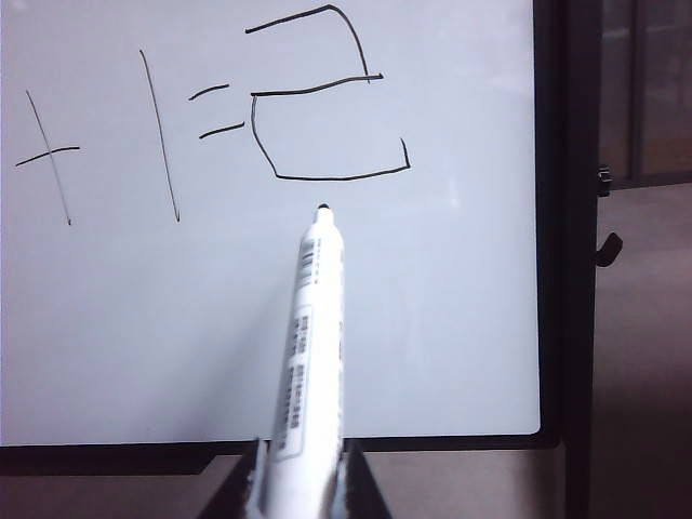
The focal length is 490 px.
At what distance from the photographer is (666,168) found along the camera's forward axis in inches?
109.26

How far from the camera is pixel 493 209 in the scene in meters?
0.36

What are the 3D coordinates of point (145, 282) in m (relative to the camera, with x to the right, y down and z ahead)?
(-0.181, 0.022, 0.431)

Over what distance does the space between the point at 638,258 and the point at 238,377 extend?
208.2 centimetres

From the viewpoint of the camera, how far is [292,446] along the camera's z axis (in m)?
0.10

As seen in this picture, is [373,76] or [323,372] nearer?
[323,372]

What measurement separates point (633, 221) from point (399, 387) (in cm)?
241.5

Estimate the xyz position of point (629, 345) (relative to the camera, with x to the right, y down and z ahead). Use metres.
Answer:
(0.881, 0.278, 1.569)

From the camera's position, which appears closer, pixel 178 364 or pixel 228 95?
pixel 228 95

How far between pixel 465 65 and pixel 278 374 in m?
0.30

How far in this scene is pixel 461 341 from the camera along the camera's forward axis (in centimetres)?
41.3

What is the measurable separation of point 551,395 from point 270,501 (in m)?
0.38

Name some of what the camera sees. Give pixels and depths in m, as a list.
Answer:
- slim grey-white marker pen [308,358]: 0.114 m
- glossy white whiteboard [433,325]: 0.411 m

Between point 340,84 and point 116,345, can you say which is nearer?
point 340,84

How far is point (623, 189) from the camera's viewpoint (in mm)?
2835

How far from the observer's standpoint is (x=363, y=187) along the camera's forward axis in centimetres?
37.0

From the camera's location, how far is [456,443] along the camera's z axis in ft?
1.49

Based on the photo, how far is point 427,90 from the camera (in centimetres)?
33.6
